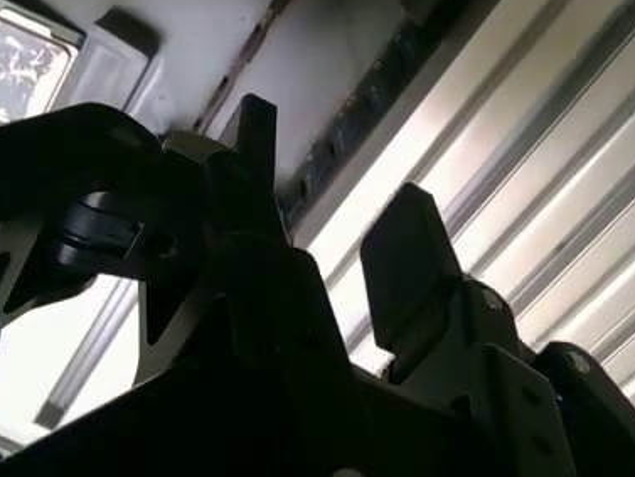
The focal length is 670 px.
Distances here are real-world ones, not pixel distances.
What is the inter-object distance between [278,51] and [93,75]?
0.053m

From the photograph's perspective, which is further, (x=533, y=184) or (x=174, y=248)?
(x=533, y=184)

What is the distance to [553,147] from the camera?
20.6 centimetres

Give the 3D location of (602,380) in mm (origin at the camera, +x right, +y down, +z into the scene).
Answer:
(46, 23, 111)

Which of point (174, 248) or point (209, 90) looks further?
point (209, 90)

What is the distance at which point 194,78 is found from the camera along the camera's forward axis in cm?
18.9

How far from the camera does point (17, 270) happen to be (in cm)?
8.5

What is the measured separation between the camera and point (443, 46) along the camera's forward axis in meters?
0.162

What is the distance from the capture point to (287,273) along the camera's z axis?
9.3cm

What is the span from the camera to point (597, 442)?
99 millimetres

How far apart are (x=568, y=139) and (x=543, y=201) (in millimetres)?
22

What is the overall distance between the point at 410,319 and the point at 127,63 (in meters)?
0.110

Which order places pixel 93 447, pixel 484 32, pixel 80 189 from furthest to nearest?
pixel 484 32
pixel 80 189
pixel 93 447

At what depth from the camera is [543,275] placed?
0.231m

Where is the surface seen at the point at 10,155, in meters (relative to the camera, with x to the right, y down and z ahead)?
(-0.042, -0.011, 0.089)

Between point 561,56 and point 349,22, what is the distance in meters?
0.063

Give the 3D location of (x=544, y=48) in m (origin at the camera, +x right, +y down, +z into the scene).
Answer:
(0.066, -0.055, 0.190)

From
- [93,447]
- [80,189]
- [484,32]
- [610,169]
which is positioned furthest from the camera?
[610,169]

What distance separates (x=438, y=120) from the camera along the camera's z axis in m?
0.202

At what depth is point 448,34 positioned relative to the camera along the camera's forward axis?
0.158 m

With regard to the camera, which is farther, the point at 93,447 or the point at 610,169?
the point at 610,169

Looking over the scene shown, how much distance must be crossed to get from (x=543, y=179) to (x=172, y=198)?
0.147m

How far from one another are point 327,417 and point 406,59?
0.123 meters
